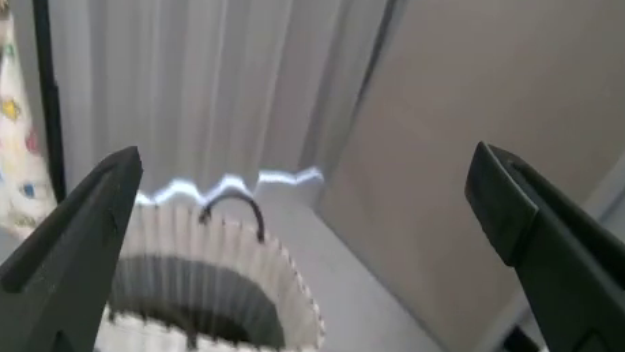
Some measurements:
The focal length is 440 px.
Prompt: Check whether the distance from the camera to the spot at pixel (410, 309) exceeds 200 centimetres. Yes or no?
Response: no

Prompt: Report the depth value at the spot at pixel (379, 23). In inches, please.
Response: around 63 inches

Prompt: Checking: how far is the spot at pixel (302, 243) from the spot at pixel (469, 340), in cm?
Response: around 60 centimetres

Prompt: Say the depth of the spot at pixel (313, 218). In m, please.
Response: around 1.70 metres

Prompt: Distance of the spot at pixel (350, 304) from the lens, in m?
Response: around 1.41 metres

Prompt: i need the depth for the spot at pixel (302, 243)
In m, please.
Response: around 1.59 metres

